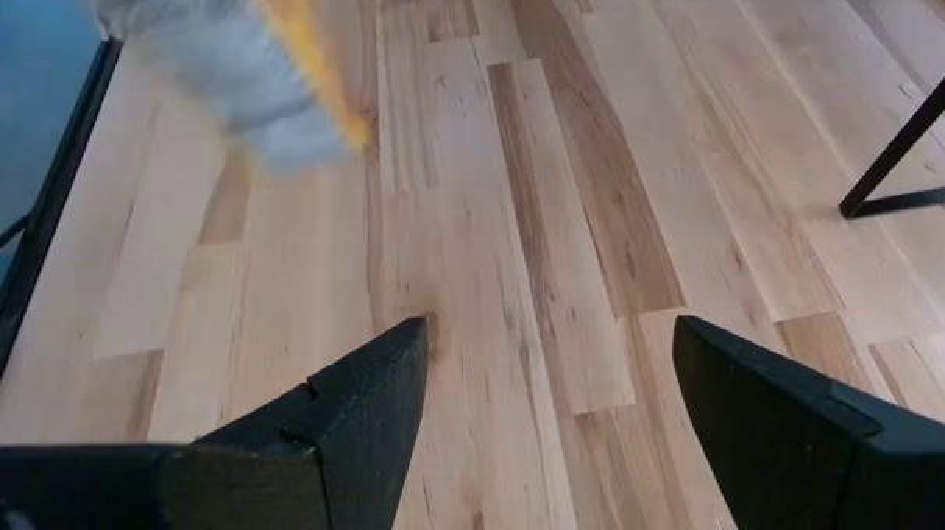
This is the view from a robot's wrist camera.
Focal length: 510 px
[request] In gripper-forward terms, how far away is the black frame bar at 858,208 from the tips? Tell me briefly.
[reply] Close to 20.7 centimeters.
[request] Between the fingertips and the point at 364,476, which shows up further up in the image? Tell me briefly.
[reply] The fingertips are further up in the image.
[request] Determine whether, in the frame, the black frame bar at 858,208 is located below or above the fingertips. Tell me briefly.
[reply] The black frame bar at 858,208 appears above the fingertips in the frame.
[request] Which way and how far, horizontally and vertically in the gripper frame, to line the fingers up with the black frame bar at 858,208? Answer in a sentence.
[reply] Move the gripper 20.6 centimeters right and 3.0 centimeters down.
